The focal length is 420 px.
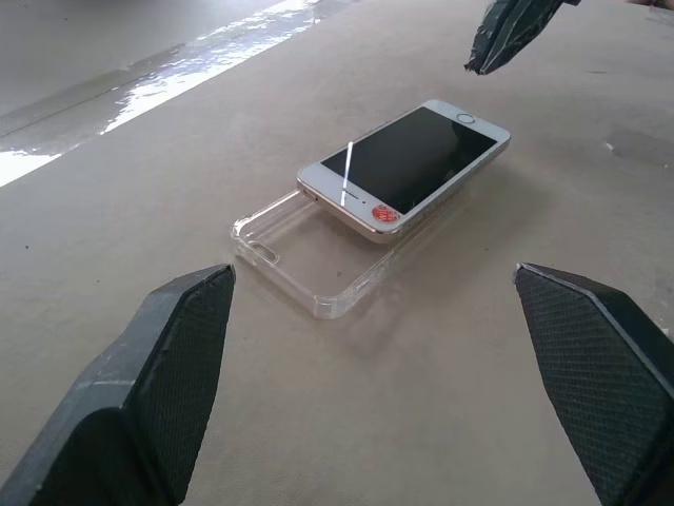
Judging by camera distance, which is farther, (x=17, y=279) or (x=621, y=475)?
(x=17, y=279)

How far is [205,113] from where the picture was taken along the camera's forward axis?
0.793 feet

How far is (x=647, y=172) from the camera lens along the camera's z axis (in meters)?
0.235

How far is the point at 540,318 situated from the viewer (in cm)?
9.2

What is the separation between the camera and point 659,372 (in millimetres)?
60

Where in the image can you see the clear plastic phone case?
(305,259)

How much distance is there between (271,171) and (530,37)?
15.9 cm

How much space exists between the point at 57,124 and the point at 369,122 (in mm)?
171

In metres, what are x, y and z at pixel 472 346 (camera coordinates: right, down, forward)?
(0.048, 0.033, 0.149)

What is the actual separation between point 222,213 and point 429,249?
0.093 m

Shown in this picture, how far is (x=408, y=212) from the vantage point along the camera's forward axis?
0.576ft

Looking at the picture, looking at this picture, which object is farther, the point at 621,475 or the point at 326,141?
the point at 326,141

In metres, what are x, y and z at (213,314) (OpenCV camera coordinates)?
(-0.026, 0.013, 0.087)

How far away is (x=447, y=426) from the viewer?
0.417 ft

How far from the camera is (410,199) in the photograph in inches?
7.13

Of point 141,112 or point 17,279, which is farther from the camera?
point 141,112

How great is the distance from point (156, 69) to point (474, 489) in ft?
0.964

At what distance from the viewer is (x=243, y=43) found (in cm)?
31.4
